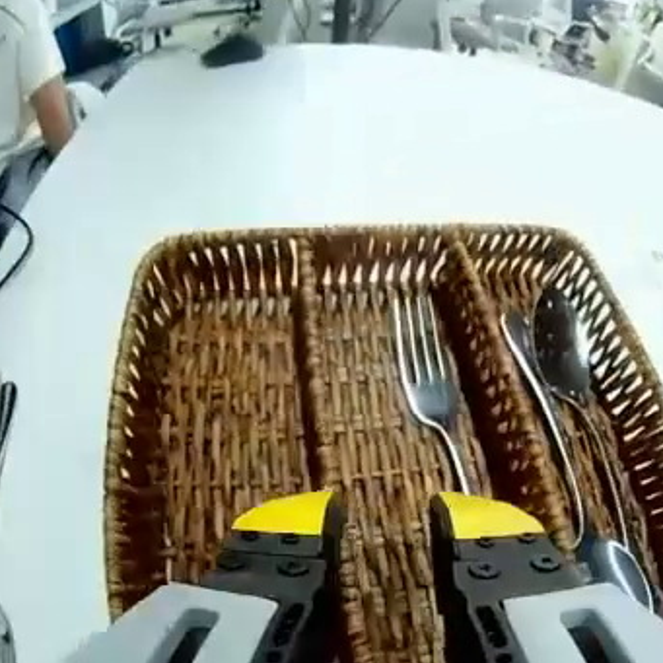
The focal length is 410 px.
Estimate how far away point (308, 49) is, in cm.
53.0
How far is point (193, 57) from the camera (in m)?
0.503
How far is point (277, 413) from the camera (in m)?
0.192
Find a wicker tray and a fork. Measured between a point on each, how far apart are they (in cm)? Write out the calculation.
Wicker tray: pixel (259, 391), depth ≈ 19.7 cm
Fork: pixel (426, 380), depth ≈ 20.8 cm
Difference in the image plane ≈ 8.4 cm
Depth difference = 20.8 - 19.7 = 1.1 cm
Straight-line distance = √(difference in the image plane² + depth difference²) = √(8.4² + 1.1²) = 8.5 cm
